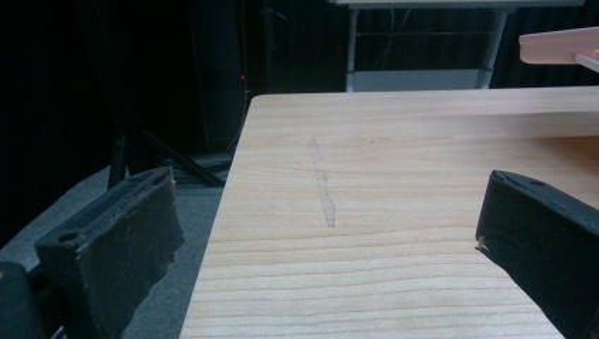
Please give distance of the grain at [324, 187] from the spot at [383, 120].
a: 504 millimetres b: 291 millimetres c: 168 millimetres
c

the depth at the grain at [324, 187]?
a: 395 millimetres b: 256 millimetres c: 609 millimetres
b

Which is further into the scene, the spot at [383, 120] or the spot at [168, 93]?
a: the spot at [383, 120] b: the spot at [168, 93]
b

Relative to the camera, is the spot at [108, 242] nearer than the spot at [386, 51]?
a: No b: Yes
b

